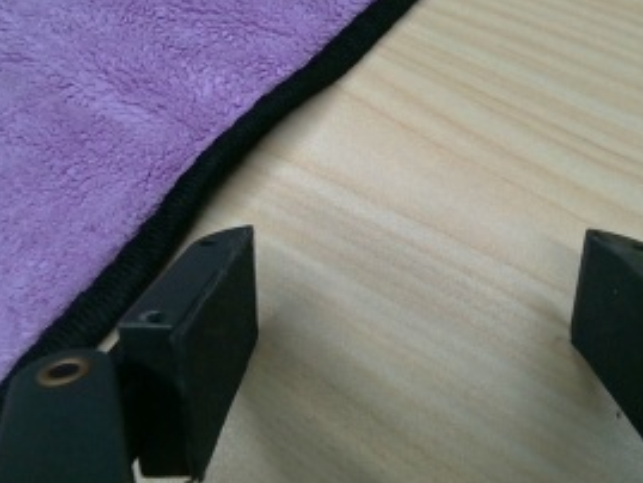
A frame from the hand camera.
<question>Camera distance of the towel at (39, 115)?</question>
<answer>14.3 centimetres</answer>
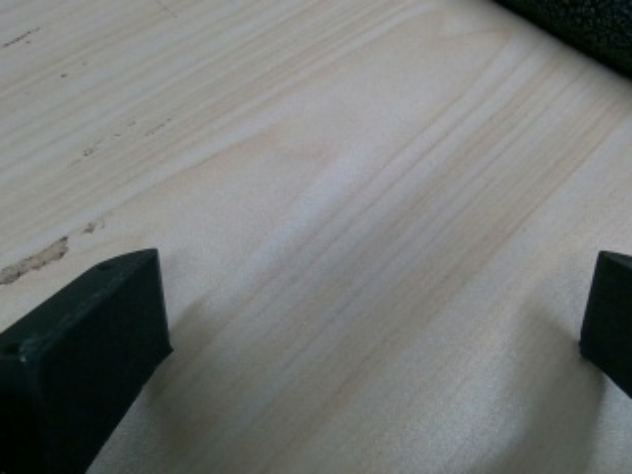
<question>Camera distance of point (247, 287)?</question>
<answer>10.5 centimetres</answer>
